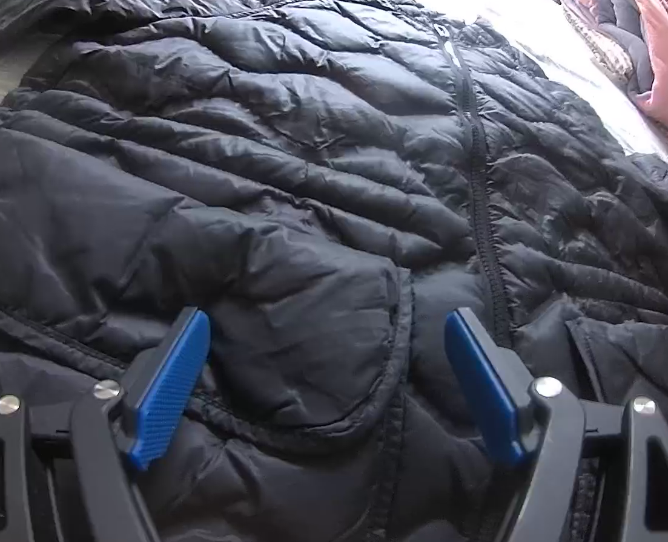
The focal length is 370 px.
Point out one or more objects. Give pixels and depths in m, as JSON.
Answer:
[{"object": "unlabelled black jacket", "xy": [244, 175], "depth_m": 0.159}]

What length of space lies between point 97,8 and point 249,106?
5.27 inches

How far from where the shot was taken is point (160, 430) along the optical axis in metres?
0.07

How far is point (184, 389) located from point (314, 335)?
0.05 meters

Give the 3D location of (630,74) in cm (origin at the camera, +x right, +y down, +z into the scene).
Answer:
(70.4, -42.8, 57.4)

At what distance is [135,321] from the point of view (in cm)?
10.7

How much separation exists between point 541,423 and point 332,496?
0.07 metres

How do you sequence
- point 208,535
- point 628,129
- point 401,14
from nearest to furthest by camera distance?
1. point 208,535
2. point 401,14
3. point 628,129

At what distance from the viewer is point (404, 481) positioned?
0.12 m

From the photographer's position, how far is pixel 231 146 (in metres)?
0.16

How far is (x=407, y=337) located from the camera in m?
0.14

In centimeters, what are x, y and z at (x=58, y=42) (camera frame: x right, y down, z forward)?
(-18.1, -14.2, 15.9)

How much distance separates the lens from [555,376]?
0.516 feet

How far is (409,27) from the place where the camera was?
11.92 inches

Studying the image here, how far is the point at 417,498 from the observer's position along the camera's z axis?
0.376ft

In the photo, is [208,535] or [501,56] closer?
[208,535]

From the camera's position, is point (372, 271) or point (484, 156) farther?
point (484, 156)

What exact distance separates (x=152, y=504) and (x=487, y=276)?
173 millimetres
